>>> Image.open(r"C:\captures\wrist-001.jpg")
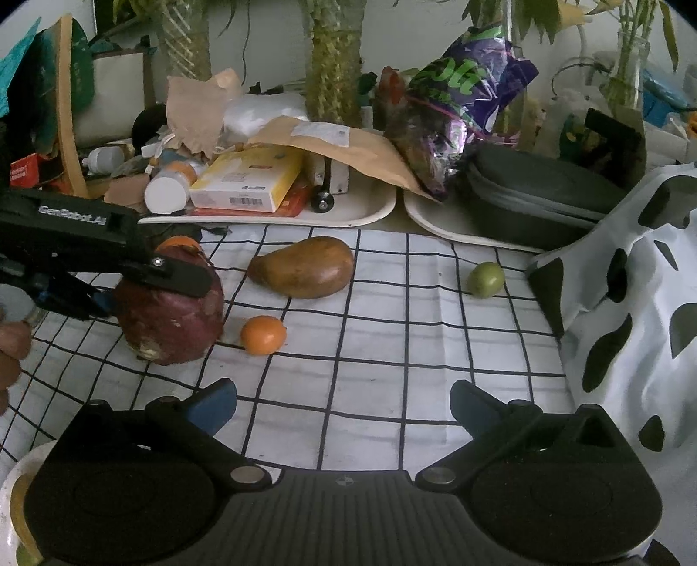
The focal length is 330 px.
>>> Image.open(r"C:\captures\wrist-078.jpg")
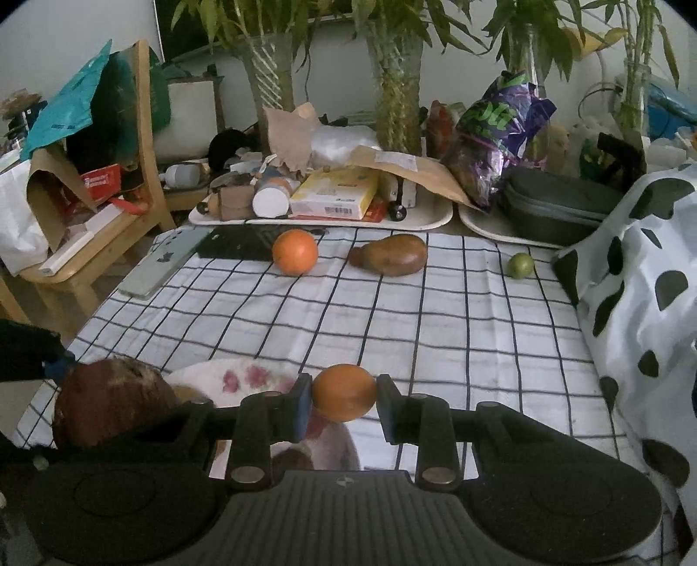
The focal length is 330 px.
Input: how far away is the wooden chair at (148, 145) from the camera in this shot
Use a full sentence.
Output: The wooden chair at (148, 145) appears at a camera distance of 27.9 inches.
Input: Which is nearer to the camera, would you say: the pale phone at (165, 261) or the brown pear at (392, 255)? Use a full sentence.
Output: Looking at the pale phone at (165, 261) and the brown pear at (392, 255), what sits nearer the lens is the brown pear.
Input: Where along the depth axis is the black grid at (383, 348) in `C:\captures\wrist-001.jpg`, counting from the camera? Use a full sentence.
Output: The image puts the black grid at (383, 348) in `C:\captures\wrist-001.jpg` at a depth of 8.9 inches.
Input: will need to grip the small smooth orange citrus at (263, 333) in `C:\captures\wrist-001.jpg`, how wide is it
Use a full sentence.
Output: The true width of the small smooth orange citrus at (263, 333) in `C:\captures\wrist-001.jpg` is 1.3 inches.
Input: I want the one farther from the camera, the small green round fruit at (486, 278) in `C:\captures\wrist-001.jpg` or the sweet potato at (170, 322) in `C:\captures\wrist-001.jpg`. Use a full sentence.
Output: Between the small green round fruit at (486, 278) in `C:\captures\wrist-001.jpg` and the sweet potato at (170, 322) in `C:\captures\wrist-001.jpg`, the greater distance from the camera belongs to the small green round fruit.
